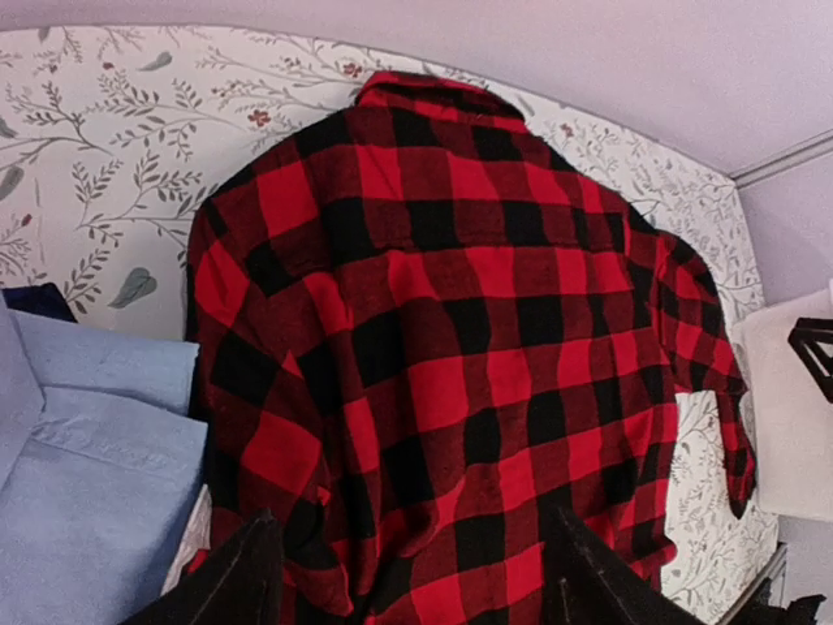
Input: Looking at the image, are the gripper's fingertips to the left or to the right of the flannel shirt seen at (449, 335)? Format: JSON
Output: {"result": "left"}
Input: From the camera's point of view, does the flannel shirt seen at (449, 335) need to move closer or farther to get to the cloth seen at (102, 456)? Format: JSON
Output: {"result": "closer"}
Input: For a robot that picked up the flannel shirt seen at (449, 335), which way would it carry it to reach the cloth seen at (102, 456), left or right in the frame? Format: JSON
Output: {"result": "left"}
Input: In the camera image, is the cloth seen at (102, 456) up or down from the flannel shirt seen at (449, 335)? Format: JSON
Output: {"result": "down"}
